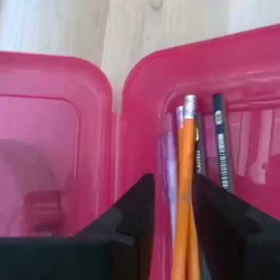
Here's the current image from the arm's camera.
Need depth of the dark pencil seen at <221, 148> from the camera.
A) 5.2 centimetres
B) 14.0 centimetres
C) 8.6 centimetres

B

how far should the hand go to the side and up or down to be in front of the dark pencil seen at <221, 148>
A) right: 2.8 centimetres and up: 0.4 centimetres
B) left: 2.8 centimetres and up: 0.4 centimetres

A

